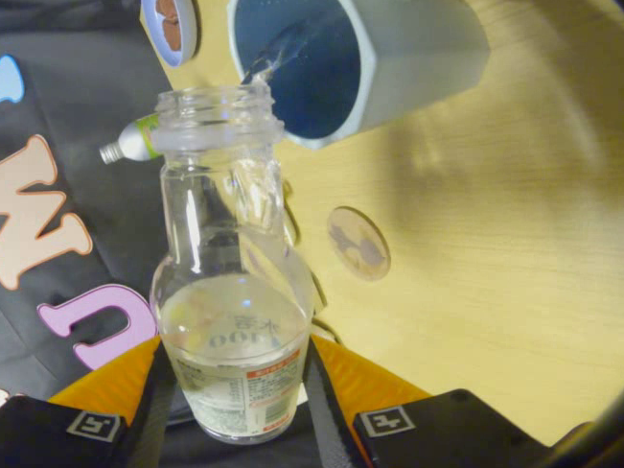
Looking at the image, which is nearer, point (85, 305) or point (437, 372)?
point (437, 372)

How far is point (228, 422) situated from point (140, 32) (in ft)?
2.922

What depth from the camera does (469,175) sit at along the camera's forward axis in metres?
0.187

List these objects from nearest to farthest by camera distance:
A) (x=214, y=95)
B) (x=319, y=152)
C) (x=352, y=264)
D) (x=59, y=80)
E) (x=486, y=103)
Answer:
(x=214, y=95), (x=486, y=103), (x=319, y=152), (x=352, y=264), (x=59, y=80)

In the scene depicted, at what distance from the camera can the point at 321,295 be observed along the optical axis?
0.463 m

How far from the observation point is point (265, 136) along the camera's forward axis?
85 mm

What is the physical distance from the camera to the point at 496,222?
0.616 ft

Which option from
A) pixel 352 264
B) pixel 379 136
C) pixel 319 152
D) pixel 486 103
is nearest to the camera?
pixel 486 103

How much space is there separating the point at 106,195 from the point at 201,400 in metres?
0.675

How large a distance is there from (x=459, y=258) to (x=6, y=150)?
89.8 centimetres

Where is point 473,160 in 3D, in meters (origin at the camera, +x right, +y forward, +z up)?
(0.106, 0.179, 0.050)

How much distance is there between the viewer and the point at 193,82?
438 mm

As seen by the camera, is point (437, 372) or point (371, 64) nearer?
point (371, 64)

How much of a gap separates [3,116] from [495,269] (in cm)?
97.0

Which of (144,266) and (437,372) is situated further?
(144,266)

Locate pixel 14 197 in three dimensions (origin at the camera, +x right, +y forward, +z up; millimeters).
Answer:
(-687, 487, 90)

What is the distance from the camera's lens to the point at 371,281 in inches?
13.23

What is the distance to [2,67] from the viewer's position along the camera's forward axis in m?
0.382

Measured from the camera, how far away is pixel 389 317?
0.344 meters

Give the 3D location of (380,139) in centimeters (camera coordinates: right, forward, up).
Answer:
(5.5, 22.9, 8.1)

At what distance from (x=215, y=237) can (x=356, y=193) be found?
0.694 feet

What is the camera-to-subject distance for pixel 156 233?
0.672 m

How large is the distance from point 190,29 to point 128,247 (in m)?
0.566
